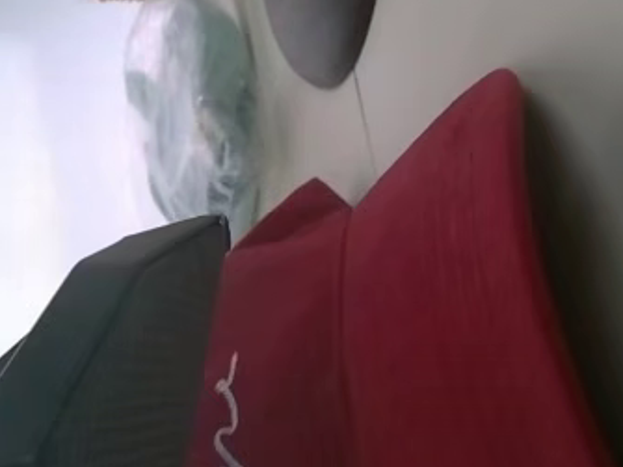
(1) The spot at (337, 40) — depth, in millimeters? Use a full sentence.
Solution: Relative to the camera, the spot at (337, 40) sits at a depth of 277 mm.
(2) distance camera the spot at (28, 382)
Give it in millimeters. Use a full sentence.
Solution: In camera coordinates, the spot at (28, 382) has a depth of 65 mm.
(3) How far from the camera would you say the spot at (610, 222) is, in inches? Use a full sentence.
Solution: Looking through the camera, the spot at (610, 222) is about 5.1 in away.
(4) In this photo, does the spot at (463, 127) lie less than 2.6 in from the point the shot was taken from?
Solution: no
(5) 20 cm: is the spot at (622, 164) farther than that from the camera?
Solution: no
